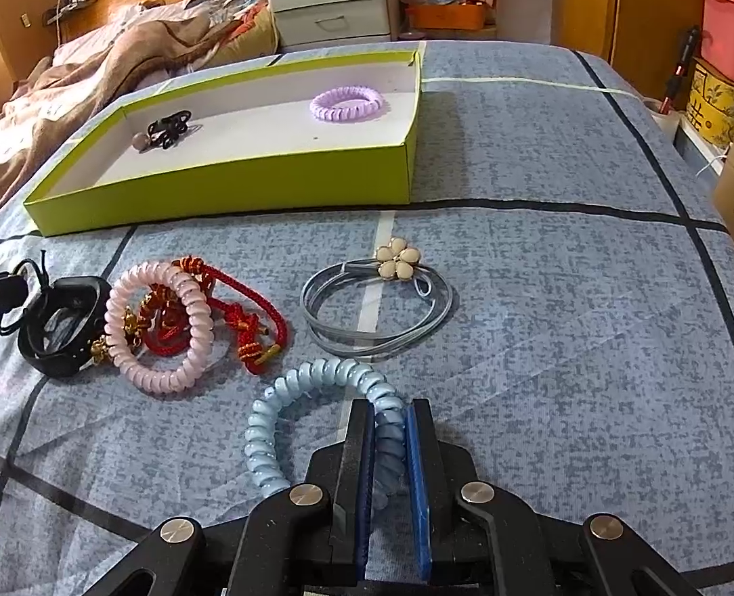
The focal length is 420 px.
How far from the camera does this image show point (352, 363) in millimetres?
139

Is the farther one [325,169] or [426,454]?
[325,169]

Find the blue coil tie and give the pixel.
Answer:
(315, 403)

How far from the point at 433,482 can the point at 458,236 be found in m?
0.12

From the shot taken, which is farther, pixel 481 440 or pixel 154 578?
pixel 481 440

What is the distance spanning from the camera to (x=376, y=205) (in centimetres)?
19.9

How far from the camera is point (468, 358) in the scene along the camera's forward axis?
0.457 ft

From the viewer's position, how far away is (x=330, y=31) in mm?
1181

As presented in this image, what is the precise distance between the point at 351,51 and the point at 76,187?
0.942 feet

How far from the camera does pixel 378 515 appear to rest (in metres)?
0.11

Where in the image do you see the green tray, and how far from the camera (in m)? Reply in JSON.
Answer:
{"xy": [227, 187], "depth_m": 0.197}

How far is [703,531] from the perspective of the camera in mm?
82

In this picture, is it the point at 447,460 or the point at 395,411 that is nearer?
the point at 447,460

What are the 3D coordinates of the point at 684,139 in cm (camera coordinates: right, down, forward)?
(76.9, -39.9, 74.6)

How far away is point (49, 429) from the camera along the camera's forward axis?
139 mm

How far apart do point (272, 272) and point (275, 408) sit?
0.222 feet

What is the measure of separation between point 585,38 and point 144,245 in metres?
1.22

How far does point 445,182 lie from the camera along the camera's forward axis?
0.20 m

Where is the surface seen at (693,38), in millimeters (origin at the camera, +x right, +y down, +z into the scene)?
(754, -622, 603)
